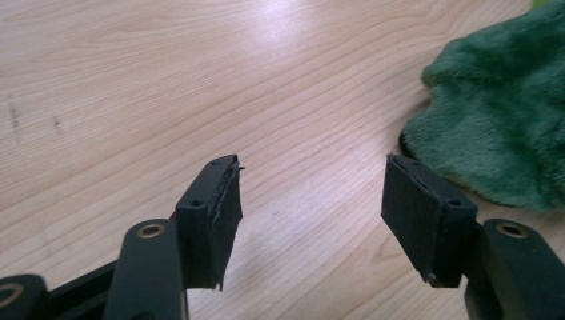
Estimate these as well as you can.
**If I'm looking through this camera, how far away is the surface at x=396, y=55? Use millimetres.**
It's about 220 mm away.

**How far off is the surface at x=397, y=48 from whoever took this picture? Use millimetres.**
Maybe 224 mm.

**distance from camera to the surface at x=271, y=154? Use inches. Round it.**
I'd estimate 7 in.

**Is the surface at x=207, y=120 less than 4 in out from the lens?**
no

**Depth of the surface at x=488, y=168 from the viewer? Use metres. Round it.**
The surface at x=488, y=168 sits about 0.14 m away.

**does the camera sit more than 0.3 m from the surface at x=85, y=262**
no

